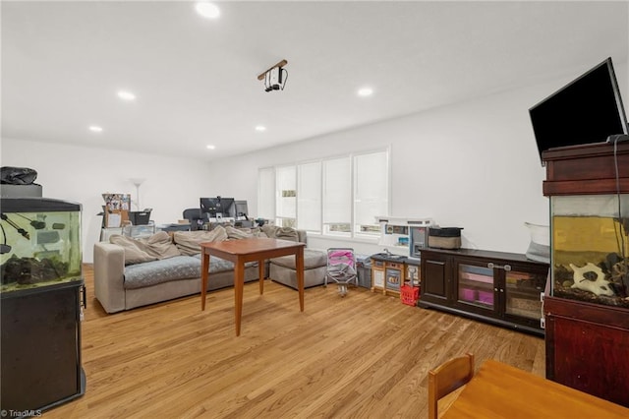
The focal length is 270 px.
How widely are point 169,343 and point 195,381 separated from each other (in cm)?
68

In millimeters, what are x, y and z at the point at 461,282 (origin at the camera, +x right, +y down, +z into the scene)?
(1667, 830, 3113)

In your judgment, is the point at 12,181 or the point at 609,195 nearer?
the point at 609,195

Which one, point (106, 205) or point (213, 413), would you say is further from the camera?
point (106, 205)

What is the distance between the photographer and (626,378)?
1.06 metres

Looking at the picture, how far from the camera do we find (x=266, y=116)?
408cm

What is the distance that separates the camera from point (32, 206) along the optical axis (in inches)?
60.6

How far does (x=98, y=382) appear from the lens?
1.91m

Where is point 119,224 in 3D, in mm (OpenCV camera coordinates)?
(-4142, 323, 5828)

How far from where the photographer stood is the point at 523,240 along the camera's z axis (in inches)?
121

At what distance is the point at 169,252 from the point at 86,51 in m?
2.64

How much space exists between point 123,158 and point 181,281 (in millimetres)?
4599

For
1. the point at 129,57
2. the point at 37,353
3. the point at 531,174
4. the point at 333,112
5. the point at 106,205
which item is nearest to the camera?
the point at 37,353

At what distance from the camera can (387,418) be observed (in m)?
1.61

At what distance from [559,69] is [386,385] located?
3.26m

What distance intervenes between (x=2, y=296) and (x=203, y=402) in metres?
1.26

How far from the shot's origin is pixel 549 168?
124cm

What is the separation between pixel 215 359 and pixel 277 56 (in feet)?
8.56

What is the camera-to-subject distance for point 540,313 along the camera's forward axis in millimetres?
2611

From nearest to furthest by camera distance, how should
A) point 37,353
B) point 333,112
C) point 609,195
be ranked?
point 609,195 → point 37,353 → point 333,112

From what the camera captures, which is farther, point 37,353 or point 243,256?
point 243,256

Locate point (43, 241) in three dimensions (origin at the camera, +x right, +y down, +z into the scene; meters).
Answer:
(-1.58, 0.19, 1.60)

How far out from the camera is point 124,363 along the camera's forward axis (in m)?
2.14
